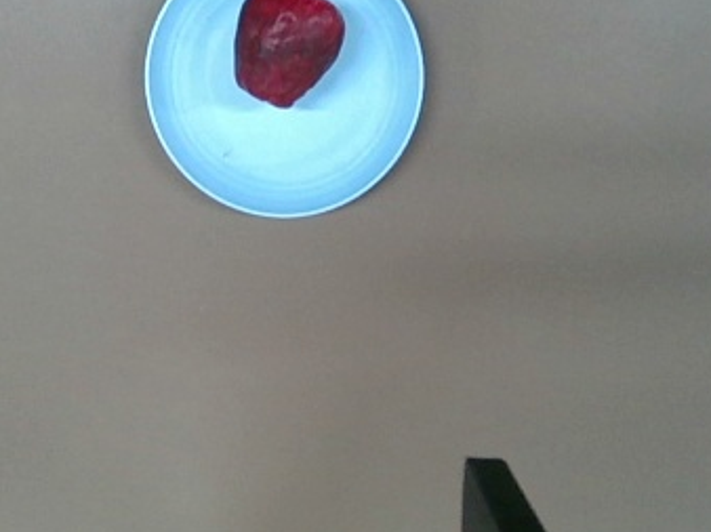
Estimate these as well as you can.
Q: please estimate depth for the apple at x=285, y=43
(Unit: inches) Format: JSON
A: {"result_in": 20.5}
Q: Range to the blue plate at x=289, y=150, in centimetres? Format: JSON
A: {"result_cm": 60.3}
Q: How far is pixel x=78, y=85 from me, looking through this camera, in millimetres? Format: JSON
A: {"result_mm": 589}
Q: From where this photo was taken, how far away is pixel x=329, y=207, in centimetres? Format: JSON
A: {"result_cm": 60.3}
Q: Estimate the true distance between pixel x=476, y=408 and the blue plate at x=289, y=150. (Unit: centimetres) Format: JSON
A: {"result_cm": 25.6}
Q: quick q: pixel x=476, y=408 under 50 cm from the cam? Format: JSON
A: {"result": false}
